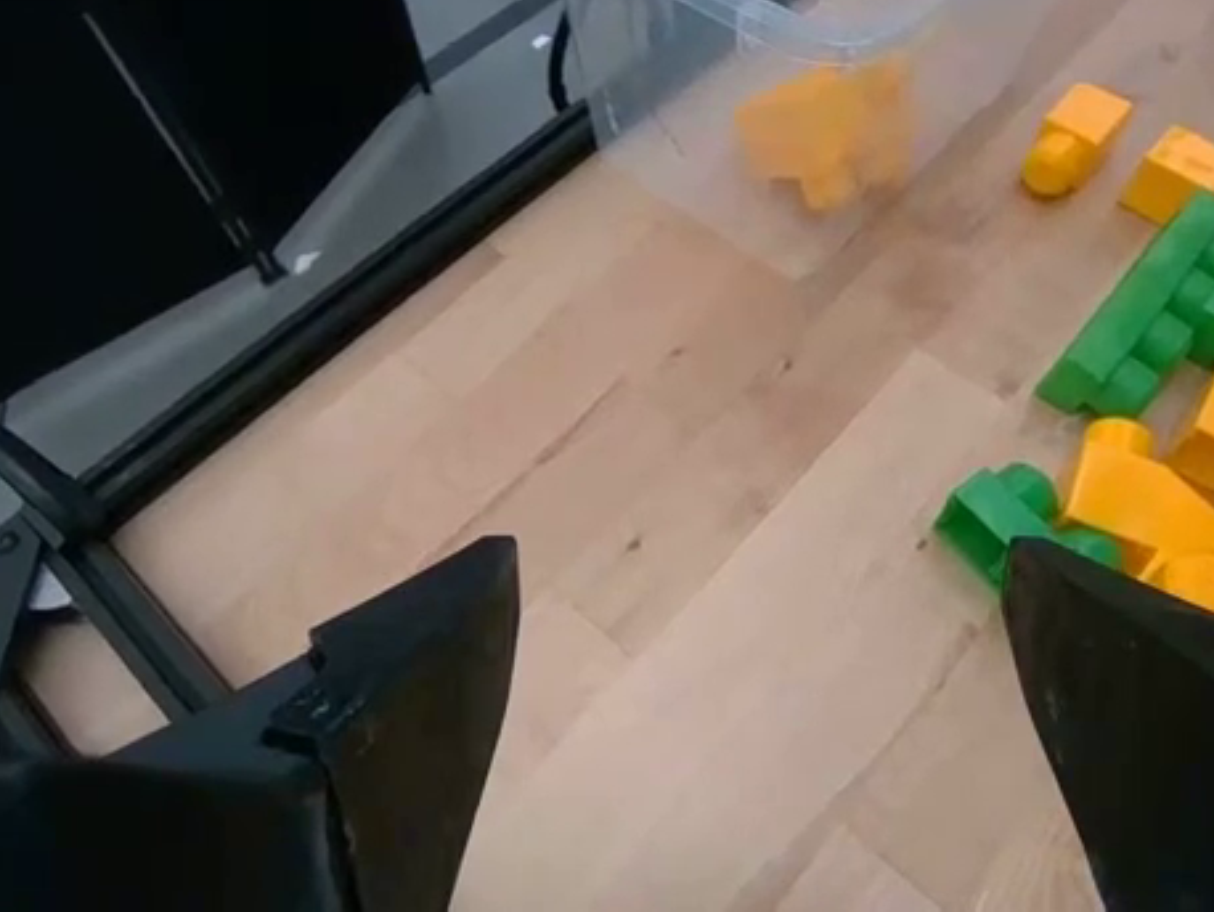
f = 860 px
1. Where would you grab the yellow block at <1088, 115>, its right or left side, to pull it in toward the middle of the image?
(A) left
(B) right
(A)
2. If the items were listed from top to bottom as they appear in the image, would the yellow block at <1088, 115> come before the green block at <1130, 345>?
(A) yes
(B) no
(A)
